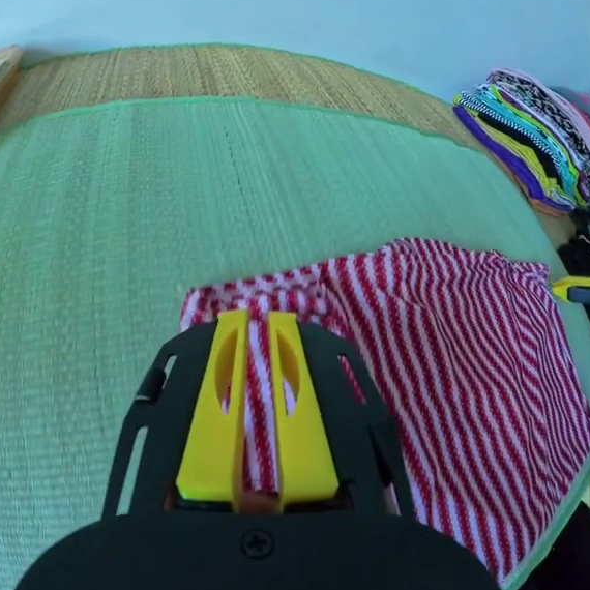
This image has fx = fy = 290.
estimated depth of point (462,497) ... 23.2 cm
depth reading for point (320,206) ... 36.5 cm
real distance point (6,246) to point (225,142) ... 30.9 cm
